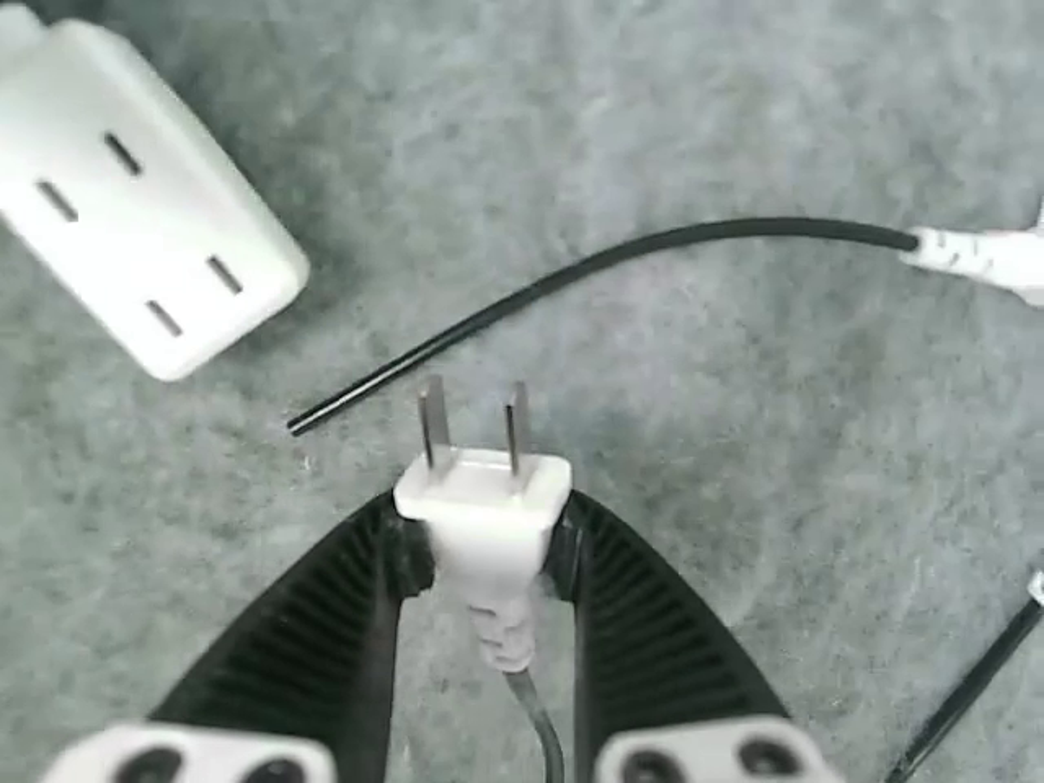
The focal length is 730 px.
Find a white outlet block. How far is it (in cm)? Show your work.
Location: (139, 196)
Opposite edges: (34, 255), (191, 113)
Apparent size = √((191 − 34)² + (255 − 113)²) = 212 px
True size ≈ 3.2 cm
Distance = focal length × true size / apparent size = 730 × 3.2 / 212 = 11.0 cm
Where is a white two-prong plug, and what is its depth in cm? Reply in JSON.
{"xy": [485, 498], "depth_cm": 11.6}
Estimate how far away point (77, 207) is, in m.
0.110
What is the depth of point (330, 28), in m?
0.127
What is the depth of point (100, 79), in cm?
10.5
